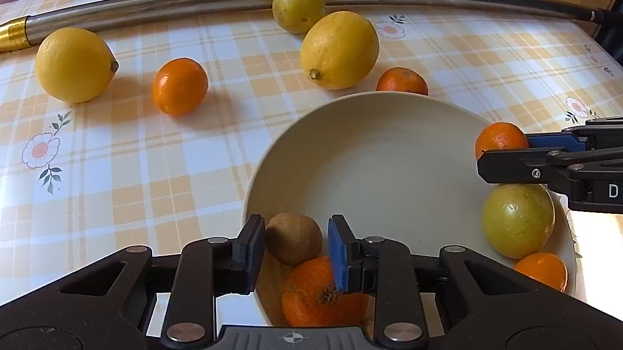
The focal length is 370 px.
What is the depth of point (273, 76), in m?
0.283
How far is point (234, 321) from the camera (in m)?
0.163
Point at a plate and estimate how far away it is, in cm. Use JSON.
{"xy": [380, 158], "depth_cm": 23.2}
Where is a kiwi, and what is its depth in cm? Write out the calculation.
Pixel: (293, 238)
Endpoints: (294, 213), (294, 266)
Size in pixels = 266 - 213 = 53 px
True size ~ 2.3 cm
Depth = focal length * true size / size in pixels = 370 * 2.3 / 53 = 16.1 cm
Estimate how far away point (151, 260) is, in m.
0.093
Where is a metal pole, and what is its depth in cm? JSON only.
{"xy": [202, 9], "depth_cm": 32.0}
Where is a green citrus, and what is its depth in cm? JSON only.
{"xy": [298, 6], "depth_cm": 29.7}
